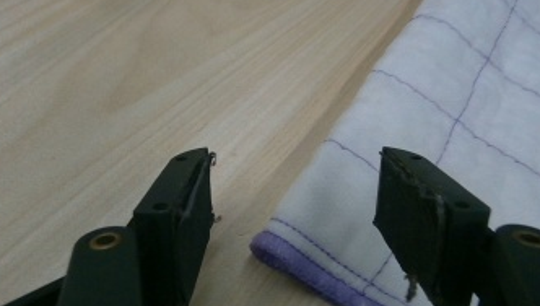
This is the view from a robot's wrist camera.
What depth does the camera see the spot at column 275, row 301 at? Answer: Looks like 11.3 centimeters.
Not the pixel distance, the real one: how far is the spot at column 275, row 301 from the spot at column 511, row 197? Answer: I'd say 10.7 centimeters.
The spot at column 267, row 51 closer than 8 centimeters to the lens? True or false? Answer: False.
